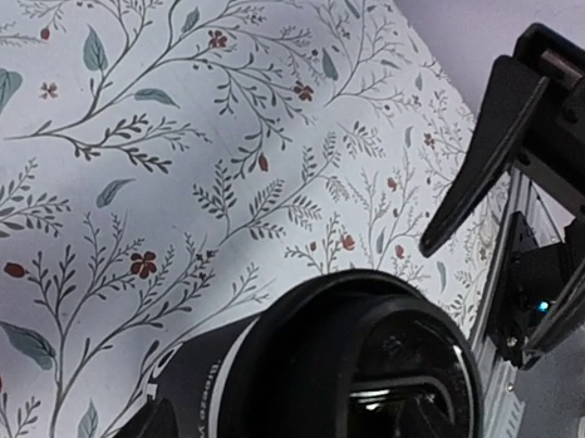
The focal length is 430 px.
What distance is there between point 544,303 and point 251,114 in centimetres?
36.0

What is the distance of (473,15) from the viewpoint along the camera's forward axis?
1.553ft

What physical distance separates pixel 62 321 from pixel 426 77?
0.44m

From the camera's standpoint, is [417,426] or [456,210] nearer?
[417,426]

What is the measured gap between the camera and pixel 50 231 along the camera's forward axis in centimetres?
17.3

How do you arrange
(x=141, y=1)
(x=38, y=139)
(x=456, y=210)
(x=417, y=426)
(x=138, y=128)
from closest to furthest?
(x=417, y=426), (x=456, y=210), (x=38, y=139), (x=138, y=128), (x=141, y=1)

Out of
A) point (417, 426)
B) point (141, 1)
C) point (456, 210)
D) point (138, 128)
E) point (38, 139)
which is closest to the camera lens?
point (417, 426)

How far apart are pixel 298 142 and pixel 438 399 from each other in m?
0.21

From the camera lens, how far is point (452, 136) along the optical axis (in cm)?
44.6

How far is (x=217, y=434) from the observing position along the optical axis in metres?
0.09

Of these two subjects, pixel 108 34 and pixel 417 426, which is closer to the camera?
pixel 417 426

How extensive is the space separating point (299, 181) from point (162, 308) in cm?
12.5

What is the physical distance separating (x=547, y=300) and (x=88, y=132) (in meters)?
0.44

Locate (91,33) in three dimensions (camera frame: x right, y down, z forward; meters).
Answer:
(-0.116, -0.106, 0.212)

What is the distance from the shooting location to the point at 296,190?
27.5cm

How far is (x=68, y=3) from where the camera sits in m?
0.21

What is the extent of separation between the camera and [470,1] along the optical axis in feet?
1.53

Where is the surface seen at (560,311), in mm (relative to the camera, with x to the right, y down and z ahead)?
(90, 32, 123)

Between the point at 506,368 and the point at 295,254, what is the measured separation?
0.917 feet

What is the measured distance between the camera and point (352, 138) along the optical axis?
328mm

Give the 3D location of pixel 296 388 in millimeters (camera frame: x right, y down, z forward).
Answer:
(1, 36, 87)

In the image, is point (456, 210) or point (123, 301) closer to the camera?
point (456, 210)

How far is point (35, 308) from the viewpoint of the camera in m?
0.16
